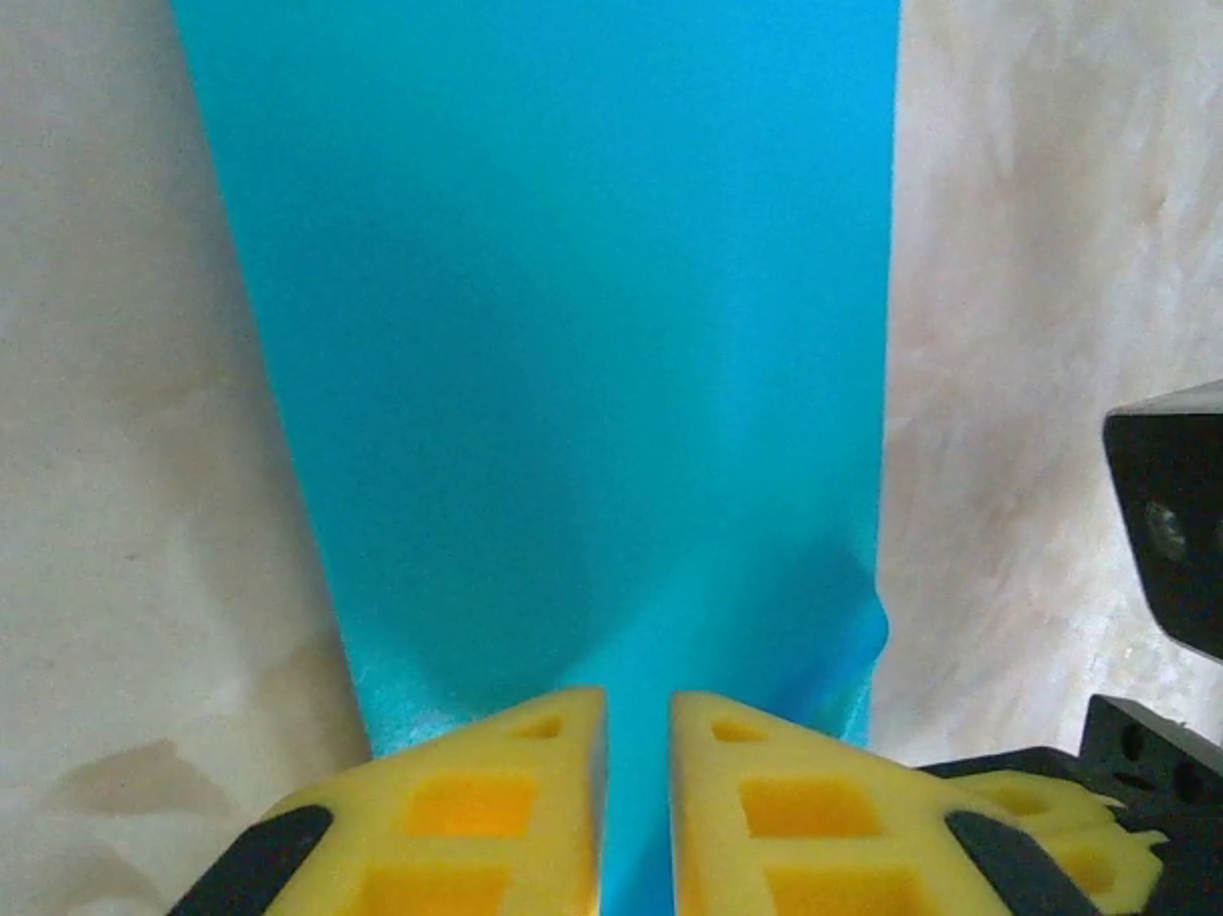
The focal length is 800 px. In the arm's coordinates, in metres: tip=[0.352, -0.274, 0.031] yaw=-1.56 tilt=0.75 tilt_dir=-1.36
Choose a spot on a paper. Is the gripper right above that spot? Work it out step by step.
Paper: at (547, 311)
Going straight down, the gripper lands at: (558, 670)
Offset right in the picture ≈ 0.000 m
Offset up in the picture ≈ 0.047 m
Picture right, in the arm's axes = (cos(yaw), sin(yaw)) = (cos(-1.56), sin(-1.56)) = (0.011, -1.000)
Picture up, in the arm's axes = (-sin(yaw), cos(yaw)) = (1.000, 0.011)
Move = offset right × picture right + offset up × picture up = 0.000 × (0.011, -1.000) + 0.047 × (1.000, 0.011) = (0.047, 0.001) m
Goal = tip + move = (0.352, -0.274) + (0.047, 0.001) = (0.399, -0.273) m
Distance to move = √(0.047² + 0.001²) = 0.047 m
Lined up (within 0.02 m)? 0.047 ≥ 0.02, so no
